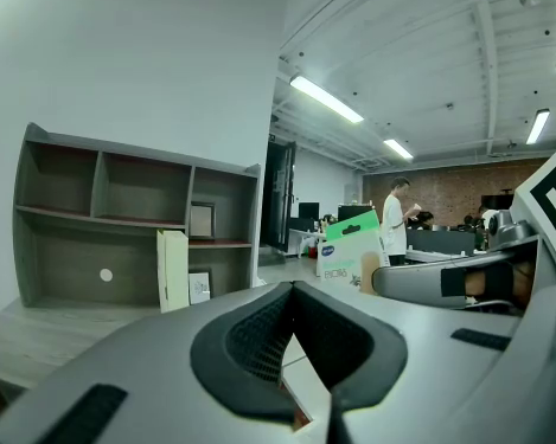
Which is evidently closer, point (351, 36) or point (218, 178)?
point (218, 178)

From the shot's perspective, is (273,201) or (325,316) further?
(273,201)

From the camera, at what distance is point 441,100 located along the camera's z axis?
1.581m

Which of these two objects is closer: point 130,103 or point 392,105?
point 130,103

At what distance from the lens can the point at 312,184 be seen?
4015 millimetres

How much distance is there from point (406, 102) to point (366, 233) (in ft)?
9.884

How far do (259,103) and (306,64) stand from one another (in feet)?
4.959

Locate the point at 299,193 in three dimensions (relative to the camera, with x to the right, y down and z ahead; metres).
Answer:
(0.467, -0.621, 3.848)

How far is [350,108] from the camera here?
5.787 ft

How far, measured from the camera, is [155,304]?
0.625 metres

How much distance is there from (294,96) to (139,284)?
8.908 ft

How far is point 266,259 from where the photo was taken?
12.113 ft

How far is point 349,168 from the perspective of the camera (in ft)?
15.424

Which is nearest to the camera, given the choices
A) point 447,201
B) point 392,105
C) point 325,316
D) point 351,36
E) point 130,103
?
point 325,316

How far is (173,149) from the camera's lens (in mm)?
615

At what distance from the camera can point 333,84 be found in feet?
6.132

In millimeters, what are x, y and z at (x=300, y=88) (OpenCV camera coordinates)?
(222, -1365, 1510)

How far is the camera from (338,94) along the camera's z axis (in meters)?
2.053

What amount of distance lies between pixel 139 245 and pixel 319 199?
3.936 metres

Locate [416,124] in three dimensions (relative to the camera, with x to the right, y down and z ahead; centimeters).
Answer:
(249.0, -167.4, 238.0)

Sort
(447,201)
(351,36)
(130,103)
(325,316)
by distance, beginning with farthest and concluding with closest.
(447,201) > (351,36) > (130,103) > (325,316)

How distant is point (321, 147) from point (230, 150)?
3.627m

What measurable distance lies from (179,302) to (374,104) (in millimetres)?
3120
